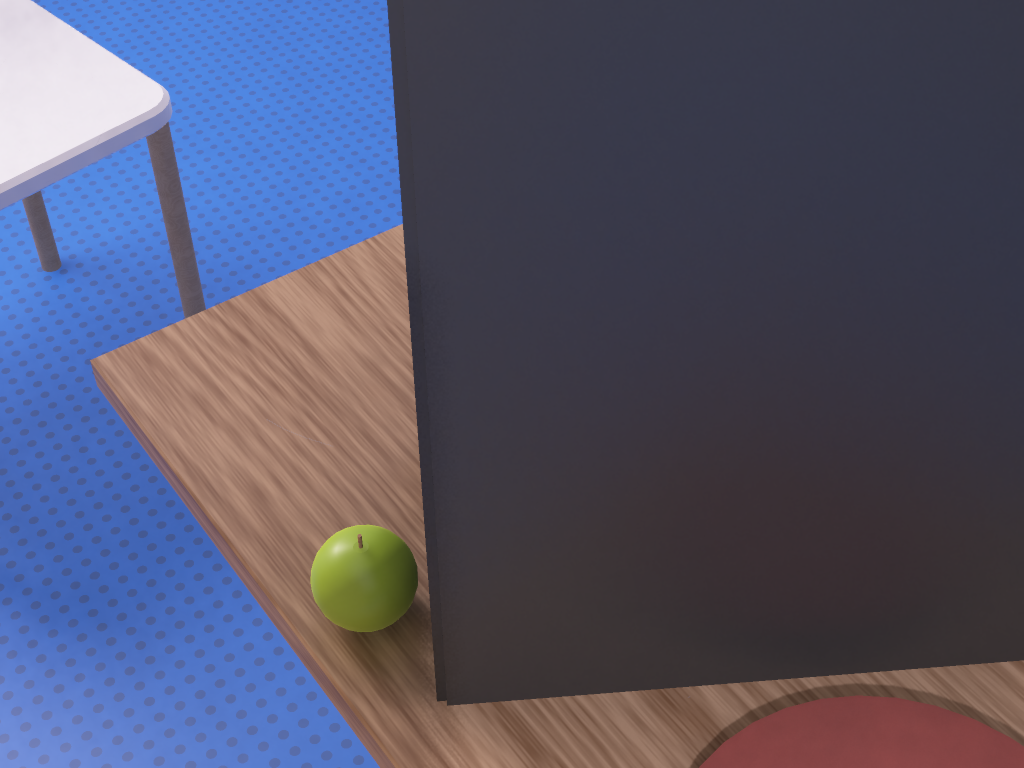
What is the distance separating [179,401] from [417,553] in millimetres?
220

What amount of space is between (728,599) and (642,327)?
0.215m

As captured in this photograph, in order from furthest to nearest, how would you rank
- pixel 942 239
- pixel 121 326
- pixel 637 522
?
1. pixel 121 326
2. pixel 637 522
3. pixel 942 239

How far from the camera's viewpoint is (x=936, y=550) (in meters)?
0.799

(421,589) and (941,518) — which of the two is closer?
(941,518)

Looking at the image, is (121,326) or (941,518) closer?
(941,518)

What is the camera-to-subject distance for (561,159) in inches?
23.48

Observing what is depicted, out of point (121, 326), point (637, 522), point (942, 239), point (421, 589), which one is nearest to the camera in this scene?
point (942, 239)

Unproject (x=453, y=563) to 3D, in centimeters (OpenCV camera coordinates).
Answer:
(-3.0, 9.3, 77.0)

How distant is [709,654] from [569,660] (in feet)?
0.265

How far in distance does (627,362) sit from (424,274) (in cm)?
10.8

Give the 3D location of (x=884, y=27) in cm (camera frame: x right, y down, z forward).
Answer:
(14.2, -13.6, 56.7)

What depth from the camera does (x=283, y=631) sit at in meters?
0.924

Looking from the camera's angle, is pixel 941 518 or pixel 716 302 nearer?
pixel 716 302

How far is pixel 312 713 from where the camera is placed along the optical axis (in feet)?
5.290

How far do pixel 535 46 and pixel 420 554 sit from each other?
0.454 meters

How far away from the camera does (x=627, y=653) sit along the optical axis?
841mm

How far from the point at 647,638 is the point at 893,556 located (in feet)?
0.467

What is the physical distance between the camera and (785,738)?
32.60 inches

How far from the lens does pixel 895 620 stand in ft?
2.761

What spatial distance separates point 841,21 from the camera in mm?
563

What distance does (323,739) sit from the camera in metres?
1.589

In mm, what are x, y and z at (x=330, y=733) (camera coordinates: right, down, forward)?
(-195, 375, 1595)
